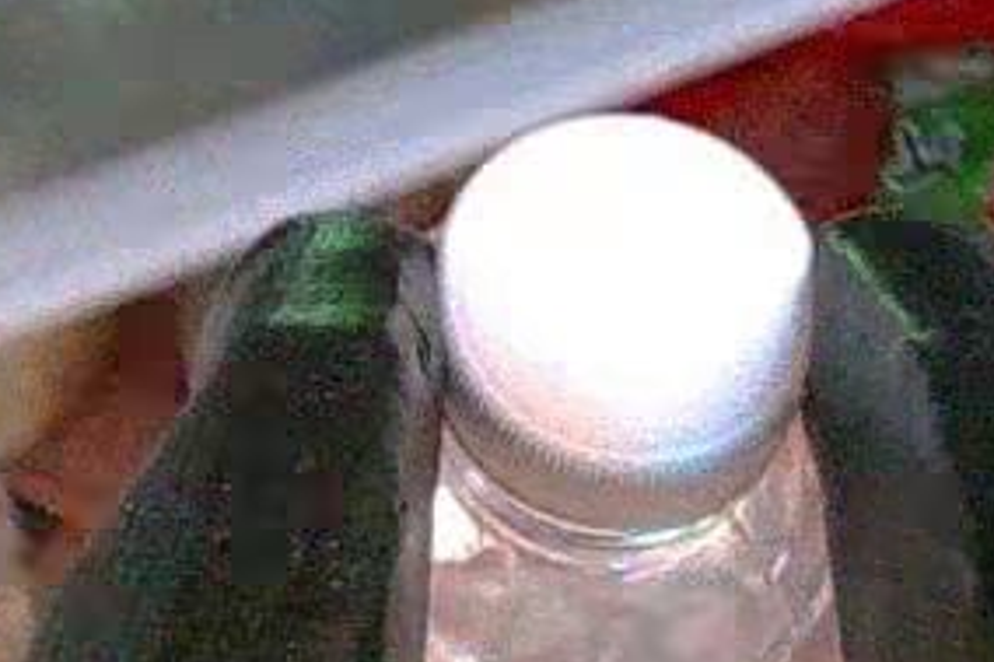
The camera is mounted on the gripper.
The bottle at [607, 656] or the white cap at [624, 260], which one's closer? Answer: white cap
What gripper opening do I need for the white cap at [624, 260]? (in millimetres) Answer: 23
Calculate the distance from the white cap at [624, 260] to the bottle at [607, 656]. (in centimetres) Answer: 4.0
